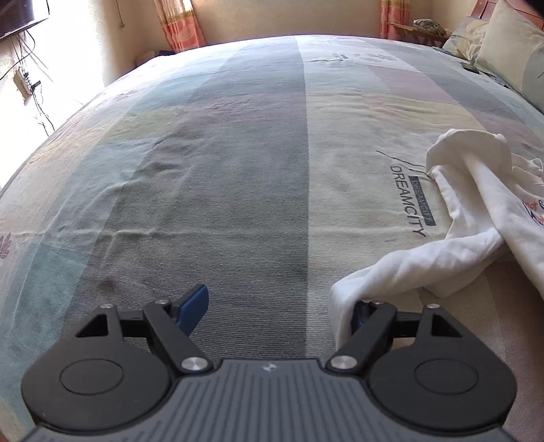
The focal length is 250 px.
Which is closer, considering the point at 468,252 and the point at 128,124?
the point at 468,252

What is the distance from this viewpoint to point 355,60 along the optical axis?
0.558m

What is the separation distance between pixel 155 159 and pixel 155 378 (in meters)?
0.332

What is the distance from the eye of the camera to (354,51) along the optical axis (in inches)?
26.31

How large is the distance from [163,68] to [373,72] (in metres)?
0.792

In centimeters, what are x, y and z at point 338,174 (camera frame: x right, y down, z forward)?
(7.3, -5.8, 25.8)

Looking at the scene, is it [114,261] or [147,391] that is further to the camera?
[114,261]

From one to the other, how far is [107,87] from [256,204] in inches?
45.56

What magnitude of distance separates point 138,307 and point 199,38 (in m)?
2.352

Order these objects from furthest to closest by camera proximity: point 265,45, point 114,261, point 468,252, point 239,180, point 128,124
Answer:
point 265,45
point 128,124
point 239,180
point 114,261
point 468,252

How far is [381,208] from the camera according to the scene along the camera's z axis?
22.3 centimetres

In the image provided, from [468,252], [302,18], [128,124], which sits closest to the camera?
[468,252]

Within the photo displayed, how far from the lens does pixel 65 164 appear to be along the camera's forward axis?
1.292 ft

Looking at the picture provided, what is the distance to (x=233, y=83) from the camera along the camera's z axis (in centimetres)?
48.7

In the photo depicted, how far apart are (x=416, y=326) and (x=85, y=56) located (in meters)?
2.169

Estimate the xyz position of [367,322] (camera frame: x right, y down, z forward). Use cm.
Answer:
(3.6, 3.4, 8.3)

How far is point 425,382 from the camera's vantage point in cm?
4.7

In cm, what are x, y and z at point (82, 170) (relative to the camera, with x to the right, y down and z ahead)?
(-33.5, -10.6, 35.4)

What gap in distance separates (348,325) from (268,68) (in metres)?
0.626

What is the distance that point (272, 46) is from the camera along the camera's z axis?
2.661 feet

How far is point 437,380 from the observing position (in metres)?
0.046

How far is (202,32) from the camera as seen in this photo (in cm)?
173.4
